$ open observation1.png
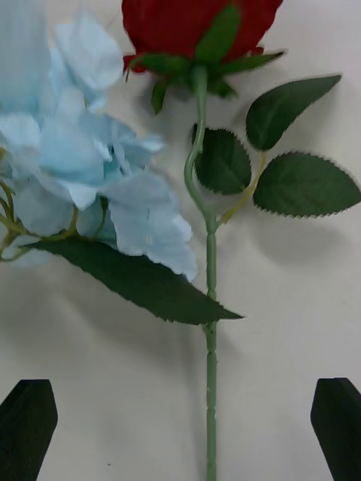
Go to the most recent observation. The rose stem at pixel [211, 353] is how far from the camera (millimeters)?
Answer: 165
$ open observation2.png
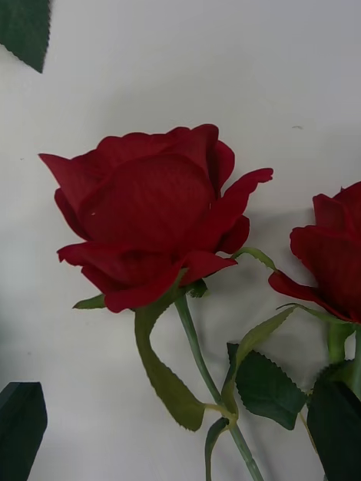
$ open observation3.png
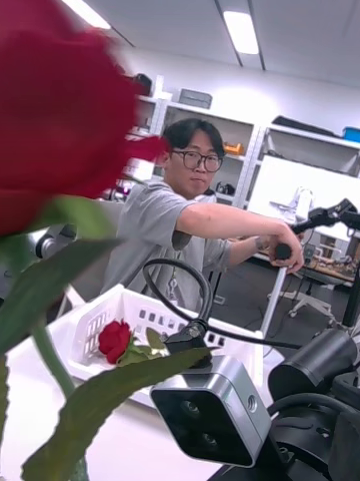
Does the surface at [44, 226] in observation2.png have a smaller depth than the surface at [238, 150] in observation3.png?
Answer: yes
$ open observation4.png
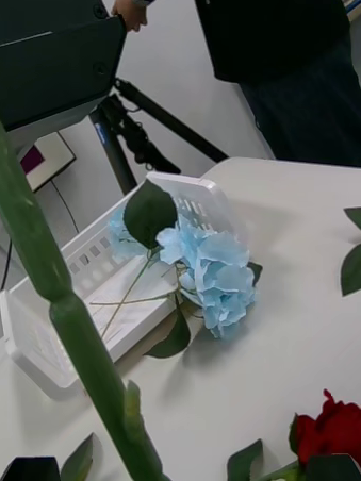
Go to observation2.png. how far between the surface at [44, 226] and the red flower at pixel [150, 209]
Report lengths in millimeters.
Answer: 89
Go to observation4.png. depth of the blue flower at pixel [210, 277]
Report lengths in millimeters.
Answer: 499
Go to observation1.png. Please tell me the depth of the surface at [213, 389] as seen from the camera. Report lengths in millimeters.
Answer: 167
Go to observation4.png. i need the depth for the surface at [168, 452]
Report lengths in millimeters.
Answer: 421
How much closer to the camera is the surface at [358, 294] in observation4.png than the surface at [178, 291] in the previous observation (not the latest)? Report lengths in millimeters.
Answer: 719
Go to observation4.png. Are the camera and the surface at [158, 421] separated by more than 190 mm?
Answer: yes
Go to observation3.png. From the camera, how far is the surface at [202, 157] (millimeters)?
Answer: 1058
